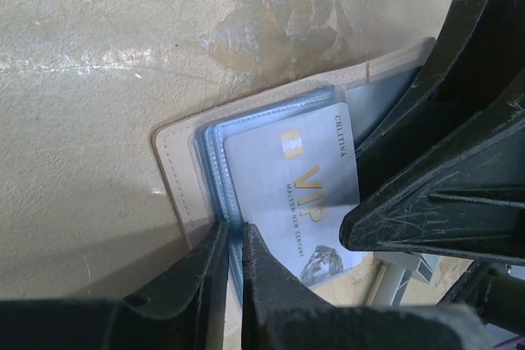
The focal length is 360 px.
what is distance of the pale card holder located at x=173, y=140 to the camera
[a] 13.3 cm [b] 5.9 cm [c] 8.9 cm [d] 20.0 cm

a

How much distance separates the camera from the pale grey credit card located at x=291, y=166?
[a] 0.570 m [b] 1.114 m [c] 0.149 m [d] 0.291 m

c

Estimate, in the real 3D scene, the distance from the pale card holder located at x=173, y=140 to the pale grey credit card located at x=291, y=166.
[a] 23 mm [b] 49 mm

b

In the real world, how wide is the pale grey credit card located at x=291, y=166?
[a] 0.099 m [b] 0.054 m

b

